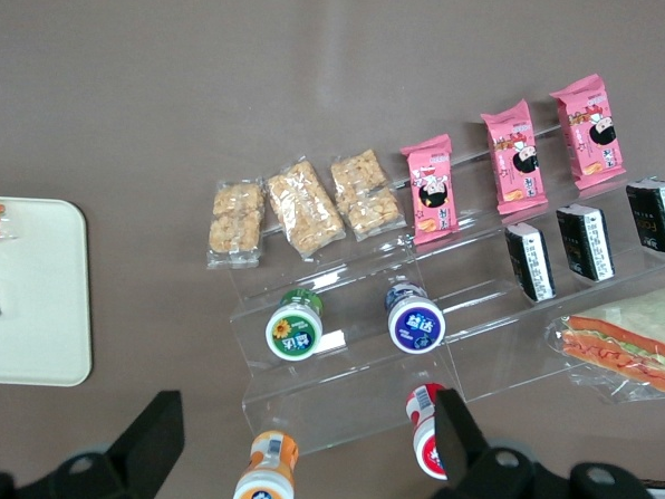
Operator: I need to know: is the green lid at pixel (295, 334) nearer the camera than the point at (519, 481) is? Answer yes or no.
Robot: no
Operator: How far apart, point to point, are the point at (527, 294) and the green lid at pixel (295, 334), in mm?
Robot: 252 mm
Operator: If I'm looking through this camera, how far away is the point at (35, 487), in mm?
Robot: 99 mm
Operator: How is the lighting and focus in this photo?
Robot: Evenly lit and mostly sharp
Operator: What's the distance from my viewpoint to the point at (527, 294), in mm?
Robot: 461 mm
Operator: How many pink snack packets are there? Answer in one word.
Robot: Three
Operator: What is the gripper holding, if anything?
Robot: The gripper's black jaws are open and it isn't holding anything.
